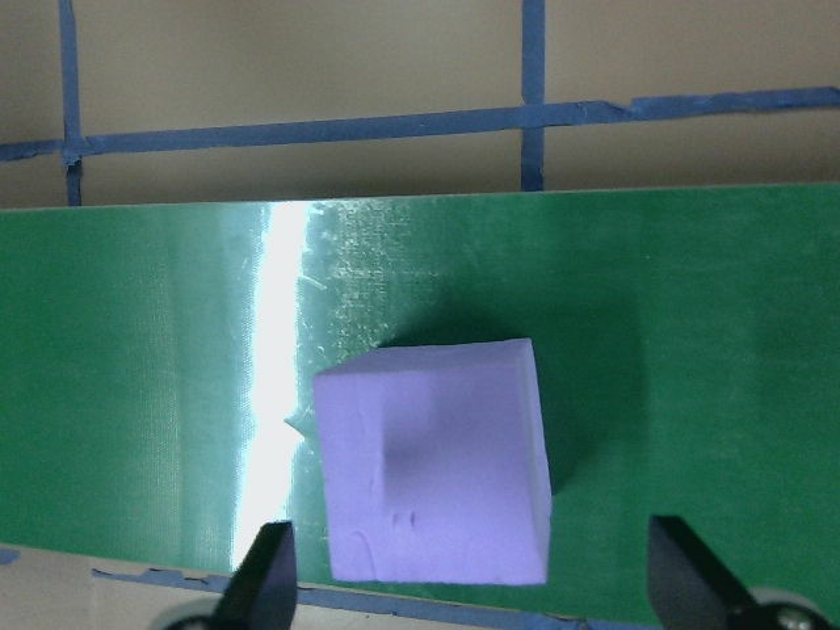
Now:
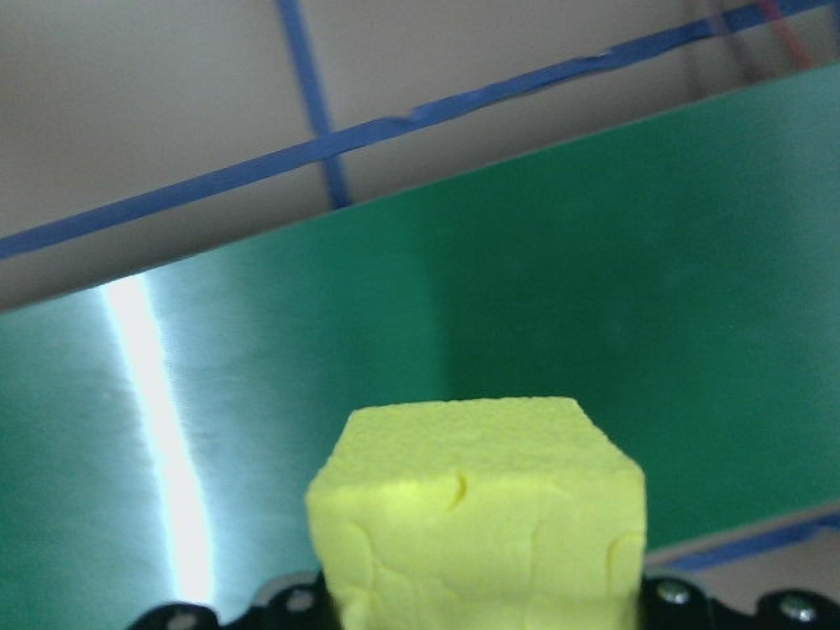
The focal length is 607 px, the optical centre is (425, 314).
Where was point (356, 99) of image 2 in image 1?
[578, 74]
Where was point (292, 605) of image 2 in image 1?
on the gripper
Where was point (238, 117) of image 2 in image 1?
[454, 66]
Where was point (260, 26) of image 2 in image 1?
out of view
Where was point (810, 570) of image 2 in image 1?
out of view
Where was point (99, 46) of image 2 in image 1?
out of view
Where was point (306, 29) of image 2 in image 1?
out of view
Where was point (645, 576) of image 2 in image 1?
on the gripper
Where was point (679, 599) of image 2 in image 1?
on the gripper
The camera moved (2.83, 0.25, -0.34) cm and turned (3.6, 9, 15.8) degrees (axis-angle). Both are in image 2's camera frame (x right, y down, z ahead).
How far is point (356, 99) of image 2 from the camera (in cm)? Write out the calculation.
Same point in image 1: (578, 74)
Lens distortion: small
With the camera's turn undone = (578, 74) rotated by (-3.6, -9, -15.8) degrees = (416, 102)
Disparity in x = 416 - 356 = 60 px
Pixels from centre = 416 - 425 = -9 px
Depth = (focal length · move right - pixels from centre · move ahead) / disparity = (607 · 2.83 - (-9) · (-0.34)) / 60 = (1717.81 - 3.06) / 60 = 1714.75 / 60 = 28.6 cm
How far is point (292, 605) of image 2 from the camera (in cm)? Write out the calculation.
Same point in image 1: it moves with the camera, so can't triangulate
Estimated depth ≈ 10.8 cm
